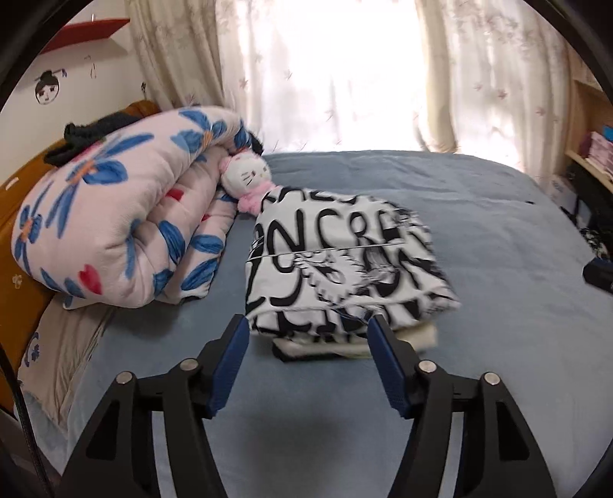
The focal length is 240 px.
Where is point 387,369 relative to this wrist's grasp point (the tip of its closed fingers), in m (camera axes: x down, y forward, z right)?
(0.012, -0.040, 0.036)

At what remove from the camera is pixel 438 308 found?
0.862 ft

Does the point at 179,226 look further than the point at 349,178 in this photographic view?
No

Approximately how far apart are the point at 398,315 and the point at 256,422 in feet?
0.85

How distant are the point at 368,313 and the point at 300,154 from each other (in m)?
0.92

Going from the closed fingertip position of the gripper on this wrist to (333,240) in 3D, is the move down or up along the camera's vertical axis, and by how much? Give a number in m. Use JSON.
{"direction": "up", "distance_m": 0.064}

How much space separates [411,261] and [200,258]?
1.401 feet

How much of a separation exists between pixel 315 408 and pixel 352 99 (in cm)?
108.0

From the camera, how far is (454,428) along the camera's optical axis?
232 millimetres

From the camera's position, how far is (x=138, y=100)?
0.79 meters

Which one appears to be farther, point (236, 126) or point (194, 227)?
point (236, 126)

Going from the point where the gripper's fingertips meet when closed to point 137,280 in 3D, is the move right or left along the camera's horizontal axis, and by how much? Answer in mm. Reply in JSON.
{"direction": "left", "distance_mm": 270}

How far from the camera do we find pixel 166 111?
2.826 ft

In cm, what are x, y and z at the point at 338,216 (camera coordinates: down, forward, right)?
(-7.3, 38.0, 5.4)

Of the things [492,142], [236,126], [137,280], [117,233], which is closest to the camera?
[117,233]

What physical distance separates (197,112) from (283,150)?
2.012 feet

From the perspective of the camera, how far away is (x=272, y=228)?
1.174 ft

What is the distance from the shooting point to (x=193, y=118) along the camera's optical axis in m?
0.41

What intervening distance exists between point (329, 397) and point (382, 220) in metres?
0.30

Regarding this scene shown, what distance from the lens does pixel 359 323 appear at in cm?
26.5

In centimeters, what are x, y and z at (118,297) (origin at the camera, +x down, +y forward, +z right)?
(5.6, 27.9, -28.7)

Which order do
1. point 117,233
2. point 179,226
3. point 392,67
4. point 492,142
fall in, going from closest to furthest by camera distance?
point 117,233 < point 179,226 < point 392,67 < point 492,142

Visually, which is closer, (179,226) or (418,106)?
(179,226)

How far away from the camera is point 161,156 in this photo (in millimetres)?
339

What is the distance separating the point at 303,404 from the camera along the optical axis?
1.021 feet

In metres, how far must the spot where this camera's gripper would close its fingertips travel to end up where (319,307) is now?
0.14

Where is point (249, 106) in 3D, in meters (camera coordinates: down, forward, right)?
(-0.692, 0.879, -0.248)
